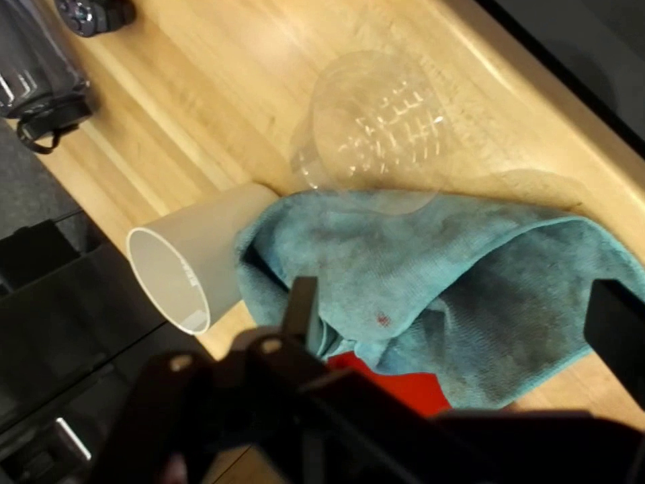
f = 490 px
Q1. Point [535, 196] — depth? Tell me briefly.
A1. The depth of point [535, 196] is 28.7 cm.

Q2. At what distance from the camera does point [637, 314] appear? Tell me briefly.
A2. The distance from the camera to point [637, 314] is 12.6 cm.

Q3. Tell which is farther away: point [330, 337] or point [6, 444]. Tell me briefly.
A3. Between point [6, 444] and point [330, 337], the one that lies farther from the camera is point [6, 444].

Q4. depth from camera for point [211, 162]
Tell me briefly.
A4. The estimated depth of point [211, 162] from the camera is 49.0 cm.

Q5. Report the point-to-point distance between point [427, 35] and point [330, 337]. Tell me briefly.
A5. The direct distance between point [427, 35] and point [330, 337] works out to 21.3 cm.

Q6. Is point [427, 35] at a shallower depth than point [76, 374]? True or false?
A6. True

